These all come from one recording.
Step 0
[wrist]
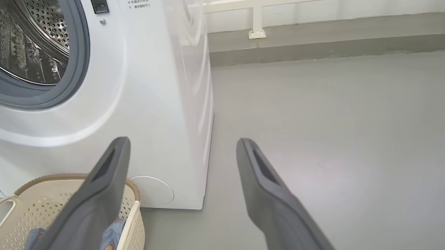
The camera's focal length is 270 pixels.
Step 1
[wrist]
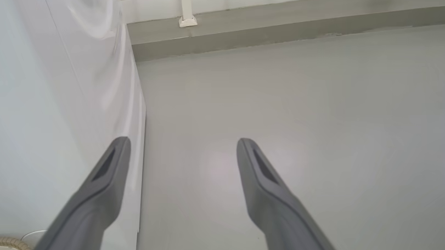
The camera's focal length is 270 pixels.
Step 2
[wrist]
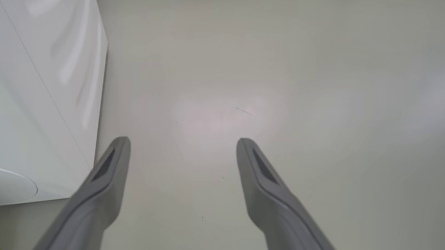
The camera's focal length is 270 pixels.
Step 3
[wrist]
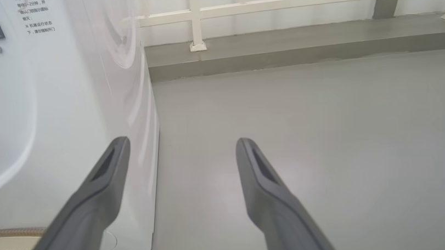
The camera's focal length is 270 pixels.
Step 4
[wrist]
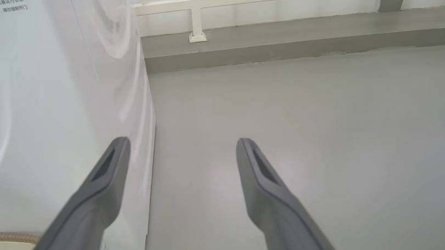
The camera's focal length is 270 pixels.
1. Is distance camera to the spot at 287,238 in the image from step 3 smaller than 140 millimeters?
yes
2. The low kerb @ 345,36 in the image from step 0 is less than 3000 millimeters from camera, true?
yes
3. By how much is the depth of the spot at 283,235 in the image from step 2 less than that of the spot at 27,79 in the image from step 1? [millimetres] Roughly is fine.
130
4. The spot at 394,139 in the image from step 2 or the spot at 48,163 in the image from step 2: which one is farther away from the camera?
spot at 394,139 in the image from step 2
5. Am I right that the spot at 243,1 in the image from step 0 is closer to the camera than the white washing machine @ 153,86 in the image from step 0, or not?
no
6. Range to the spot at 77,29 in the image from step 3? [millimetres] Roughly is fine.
261
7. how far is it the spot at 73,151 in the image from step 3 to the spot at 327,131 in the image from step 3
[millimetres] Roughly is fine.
702
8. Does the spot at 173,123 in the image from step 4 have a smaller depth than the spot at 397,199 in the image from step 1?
no
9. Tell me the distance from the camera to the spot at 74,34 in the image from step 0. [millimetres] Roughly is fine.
372
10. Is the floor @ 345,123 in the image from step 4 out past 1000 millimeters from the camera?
no
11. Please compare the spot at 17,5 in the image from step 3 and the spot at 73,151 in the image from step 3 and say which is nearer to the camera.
spot at 17,5 in the image from step 3
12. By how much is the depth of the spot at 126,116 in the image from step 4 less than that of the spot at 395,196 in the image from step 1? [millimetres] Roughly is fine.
126
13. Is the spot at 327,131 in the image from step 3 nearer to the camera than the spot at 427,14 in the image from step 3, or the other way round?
spot at 327,131 in the image from step 3
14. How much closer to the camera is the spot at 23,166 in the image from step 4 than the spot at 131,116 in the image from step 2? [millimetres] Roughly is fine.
223
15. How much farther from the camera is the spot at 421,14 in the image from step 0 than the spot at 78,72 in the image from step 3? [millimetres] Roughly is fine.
1036
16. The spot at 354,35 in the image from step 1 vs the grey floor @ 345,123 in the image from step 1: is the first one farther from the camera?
yes
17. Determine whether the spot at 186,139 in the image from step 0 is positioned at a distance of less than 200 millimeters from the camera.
no
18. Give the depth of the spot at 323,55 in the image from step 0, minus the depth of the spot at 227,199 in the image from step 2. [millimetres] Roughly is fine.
768
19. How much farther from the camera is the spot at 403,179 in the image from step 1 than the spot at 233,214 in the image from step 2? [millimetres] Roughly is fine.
178
